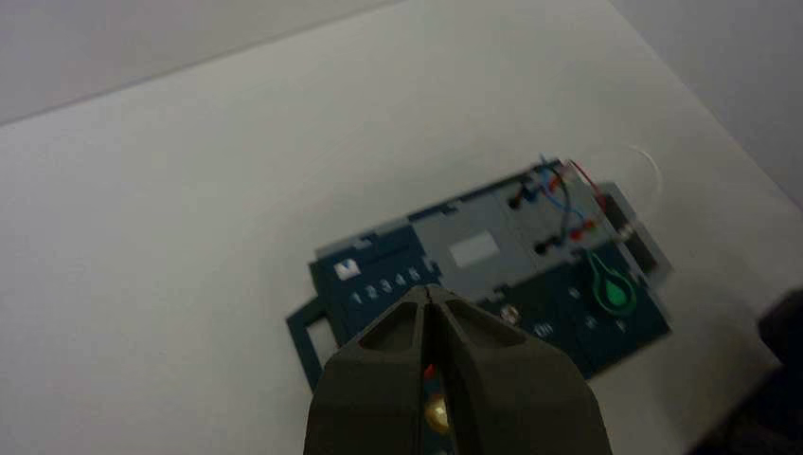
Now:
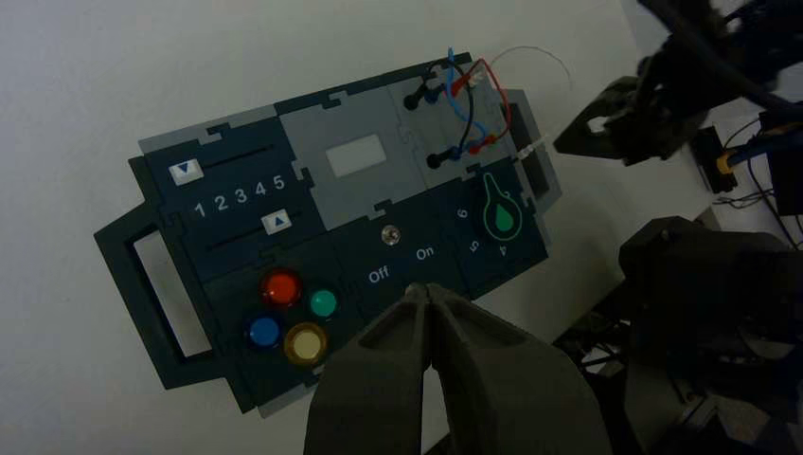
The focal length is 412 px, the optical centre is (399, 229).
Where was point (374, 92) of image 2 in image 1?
[482, 198]
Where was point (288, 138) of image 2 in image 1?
[419, 240]
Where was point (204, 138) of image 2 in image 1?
[358, 245]
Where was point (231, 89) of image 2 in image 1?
[371, 210]
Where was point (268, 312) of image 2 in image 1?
hidden
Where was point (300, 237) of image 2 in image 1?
hidden
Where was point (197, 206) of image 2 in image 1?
[354, 294]
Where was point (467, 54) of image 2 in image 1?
[557, 160]
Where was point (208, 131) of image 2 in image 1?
[361, 239]
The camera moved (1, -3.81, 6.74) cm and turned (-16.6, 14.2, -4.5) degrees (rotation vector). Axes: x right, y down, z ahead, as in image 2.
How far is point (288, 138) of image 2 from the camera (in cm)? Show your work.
Match in image 1: (419, 240)
Lens distortion: small
Corrected for the turn = (419, 240) rotated by (16.6, -14.2, 4.5) degrees = (318, 114)
Shift in x = 318 − 288 = 30 px
Pixels from centre = 318 − 399 = -81 px
Depth = (focal length × move right − pixels from centre × move ahead) ÷ shift = (412 × 1 − (-81) × 6.74) ÷ 30 = (412 − (-545.94)) ÷ 30 = 957.94 ÷ 30 = 31.9 cm
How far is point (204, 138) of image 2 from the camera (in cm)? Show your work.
Match in image 1: (358, 245)
Lens distortion: small
Corrected for the turn = (358, 245) rotated by (16.6, -14.2, 4.5) degrees = (250, 112)
Shift in x = 250 − 204 = 46 px
Pixels from centre = 250 − 399 = -149 px
Depth = (focal length × move right − pixels from centre × move ahead) ÷ shift = (412 × 1 − (-149) × 6.74) ÷ 46 = (412 − (-1004.26)) ÷ 46 = 1416.26 ÷ 46 = 30.8 cm
